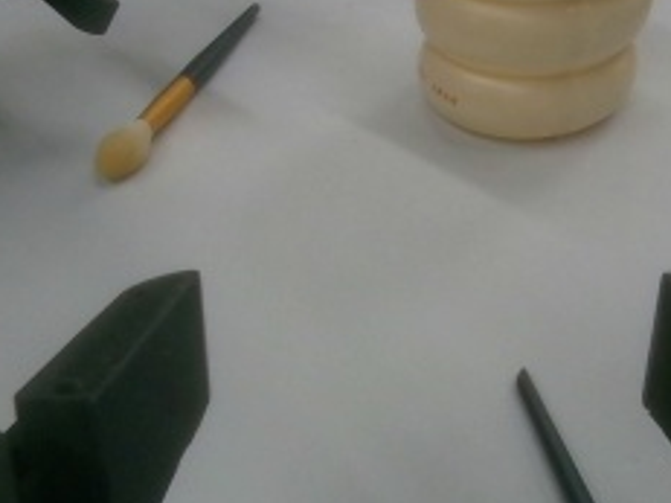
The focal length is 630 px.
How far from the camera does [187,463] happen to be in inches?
7.70

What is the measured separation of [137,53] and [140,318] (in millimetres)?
359

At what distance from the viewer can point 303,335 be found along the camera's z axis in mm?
226

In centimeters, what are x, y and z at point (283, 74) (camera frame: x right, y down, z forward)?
(-2.9, -10.1, 36.5)

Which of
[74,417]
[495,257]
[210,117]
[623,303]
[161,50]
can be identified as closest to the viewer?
[74,417]

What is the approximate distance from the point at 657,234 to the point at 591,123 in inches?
2.70

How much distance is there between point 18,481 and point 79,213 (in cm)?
24.4

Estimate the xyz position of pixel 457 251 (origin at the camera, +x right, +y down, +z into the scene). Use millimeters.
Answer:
(48, 0, 246)

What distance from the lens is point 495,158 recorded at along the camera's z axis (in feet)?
0.935

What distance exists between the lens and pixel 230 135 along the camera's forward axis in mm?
325

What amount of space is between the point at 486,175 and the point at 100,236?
171 millimetres

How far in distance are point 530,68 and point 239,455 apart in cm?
18.9

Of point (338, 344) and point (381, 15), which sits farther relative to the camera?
point (381, 15)

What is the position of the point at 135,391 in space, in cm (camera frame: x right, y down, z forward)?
(-2.3, 1.6, 7.5)

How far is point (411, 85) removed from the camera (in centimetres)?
33.9

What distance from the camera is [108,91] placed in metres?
0.372

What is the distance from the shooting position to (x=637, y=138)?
0.284 m

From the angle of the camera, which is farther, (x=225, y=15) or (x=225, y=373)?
(x=225, y=15)

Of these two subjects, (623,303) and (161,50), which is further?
(161,50)

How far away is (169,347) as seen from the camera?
3.35 inches

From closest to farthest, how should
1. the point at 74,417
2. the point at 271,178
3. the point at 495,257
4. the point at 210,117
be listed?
1. the point at 74,417
2. the point at 495,257
3. the point at 271,178
4. the point at 210,117

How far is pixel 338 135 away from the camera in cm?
31.4

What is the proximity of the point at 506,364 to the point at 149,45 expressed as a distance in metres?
0.316
